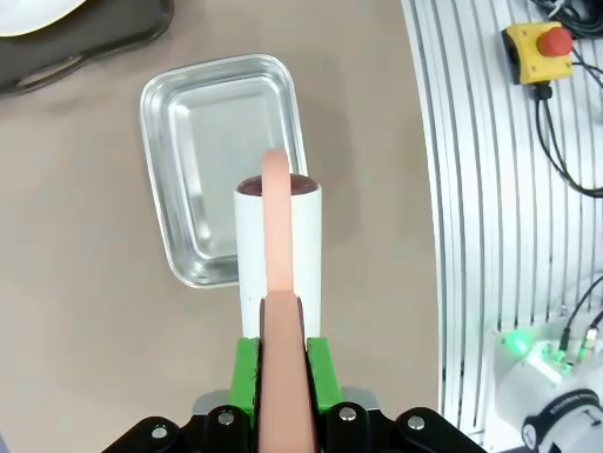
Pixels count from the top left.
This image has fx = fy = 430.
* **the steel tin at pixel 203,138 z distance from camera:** 36.0cm
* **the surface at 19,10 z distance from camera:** 33.1cm
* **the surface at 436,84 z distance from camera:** 52.7cm
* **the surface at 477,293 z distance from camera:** 57.8cm
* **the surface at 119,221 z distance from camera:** 40.1cm
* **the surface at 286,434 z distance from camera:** 10.4cm
